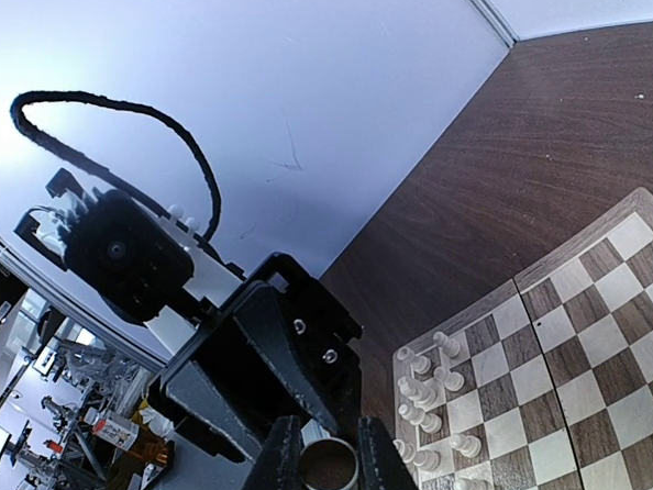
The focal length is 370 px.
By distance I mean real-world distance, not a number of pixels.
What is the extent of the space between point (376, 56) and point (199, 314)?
2.005ft

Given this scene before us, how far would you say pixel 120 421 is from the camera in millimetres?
685

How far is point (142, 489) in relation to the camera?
641mm

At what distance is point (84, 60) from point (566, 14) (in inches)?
33.59

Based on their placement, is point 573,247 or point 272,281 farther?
point 573,247

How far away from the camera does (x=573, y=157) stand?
343 mm

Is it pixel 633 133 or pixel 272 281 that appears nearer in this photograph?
pixel 272 281

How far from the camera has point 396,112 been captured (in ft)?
2.178

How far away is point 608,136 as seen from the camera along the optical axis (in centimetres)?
31.1

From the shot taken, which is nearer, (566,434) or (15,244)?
(566,434)

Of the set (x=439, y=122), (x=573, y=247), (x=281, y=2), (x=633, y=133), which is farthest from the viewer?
(x=439, y=122)

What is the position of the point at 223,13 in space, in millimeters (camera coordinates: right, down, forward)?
(-176, -395, 537)

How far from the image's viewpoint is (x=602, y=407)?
0.565 ft

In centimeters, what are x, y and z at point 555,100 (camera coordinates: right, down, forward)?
(31.5, -19.6, 41.8)

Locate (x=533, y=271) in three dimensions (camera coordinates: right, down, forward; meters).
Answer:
(0.176, 0.024, 0.284)

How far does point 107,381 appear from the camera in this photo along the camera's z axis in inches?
33.61

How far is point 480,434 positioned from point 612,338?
0.115 m

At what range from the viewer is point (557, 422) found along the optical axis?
19.1 centimetres

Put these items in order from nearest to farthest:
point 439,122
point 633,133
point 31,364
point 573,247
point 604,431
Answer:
1. point 604,431
2. point 573,247
3. point 633,133
4. point 439,122
5. point 31,364

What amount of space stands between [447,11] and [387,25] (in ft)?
0.482

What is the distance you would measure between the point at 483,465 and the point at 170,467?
0.671m

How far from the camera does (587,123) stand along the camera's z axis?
0.347m

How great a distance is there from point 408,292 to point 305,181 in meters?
0.309
